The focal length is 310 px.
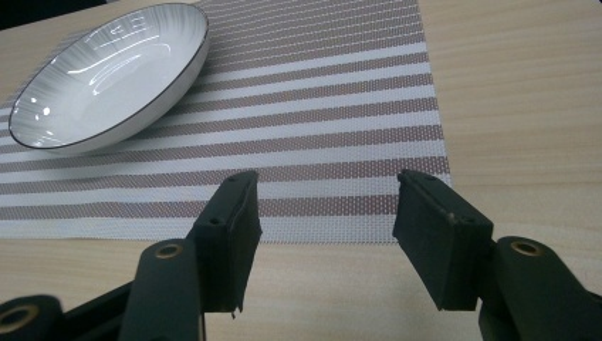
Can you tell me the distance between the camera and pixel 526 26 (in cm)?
20.7

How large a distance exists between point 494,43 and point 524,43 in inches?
0.66

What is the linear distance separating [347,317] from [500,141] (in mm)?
121

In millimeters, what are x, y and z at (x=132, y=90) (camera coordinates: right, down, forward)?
(-159, -76, 292)

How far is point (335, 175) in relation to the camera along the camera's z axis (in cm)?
17.9

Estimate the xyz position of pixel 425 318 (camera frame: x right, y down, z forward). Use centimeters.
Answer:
(5.2, 6.2, 12.7)

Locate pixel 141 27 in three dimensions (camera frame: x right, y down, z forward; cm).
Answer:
(-16.4, -14.7, 31.6)

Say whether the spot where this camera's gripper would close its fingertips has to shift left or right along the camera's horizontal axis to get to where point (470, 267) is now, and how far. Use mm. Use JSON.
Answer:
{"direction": "right", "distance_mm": 31}

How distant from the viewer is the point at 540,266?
6.1cm

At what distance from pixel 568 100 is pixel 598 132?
25 mm

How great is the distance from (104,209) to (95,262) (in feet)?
0.13

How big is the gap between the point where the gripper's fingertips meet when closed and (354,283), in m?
0.06

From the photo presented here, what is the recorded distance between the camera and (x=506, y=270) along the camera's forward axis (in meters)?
0.06

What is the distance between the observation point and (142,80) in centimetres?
29.4

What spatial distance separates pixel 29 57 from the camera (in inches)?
16.44

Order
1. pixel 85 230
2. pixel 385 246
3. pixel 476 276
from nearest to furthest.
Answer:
pixel 476 276 < pixel 385 246 < pixel 85 230

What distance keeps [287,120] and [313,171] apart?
4.9 cm

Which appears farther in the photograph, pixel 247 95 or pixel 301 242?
pixel 247 95

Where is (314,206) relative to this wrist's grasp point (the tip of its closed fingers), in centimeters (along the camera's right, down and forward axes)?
(-0.1, 1.3, 5.8)

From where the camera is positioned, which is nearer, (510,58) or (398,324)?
(398,324)

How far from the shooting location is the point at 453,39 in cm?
21.9

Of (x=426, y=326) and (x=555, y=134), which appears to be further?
(x=555, y=134)

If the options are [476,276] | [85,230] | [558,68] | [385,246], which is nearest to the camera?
[476,276]

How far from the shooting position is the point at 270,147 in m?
0.20

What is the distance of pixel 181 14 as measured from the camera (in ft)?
0.98

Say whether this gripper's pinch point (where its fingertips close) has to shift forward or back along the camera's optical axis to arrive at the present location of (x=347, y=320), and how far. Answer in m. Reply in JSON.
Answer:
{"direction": "forward", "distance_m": 0.022}

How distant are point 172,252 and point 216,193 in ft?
0.07
